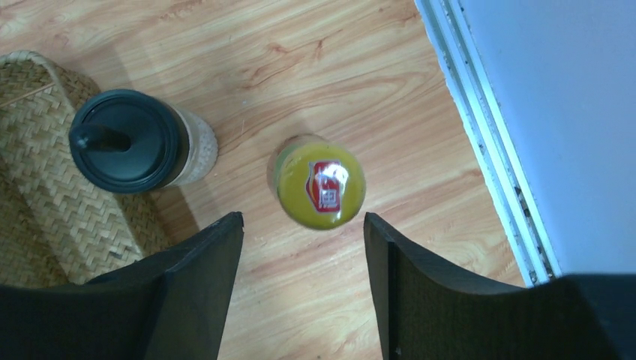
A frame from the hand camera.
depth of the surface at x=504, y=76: 13 inches.
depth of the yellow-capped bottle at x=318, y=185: 4 inches.
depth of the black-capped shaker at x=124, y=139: 7 inches.
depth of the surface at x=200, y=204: 12 inches.
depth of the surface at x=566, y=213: 13 inches.
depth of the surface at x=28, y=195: 11 inches.
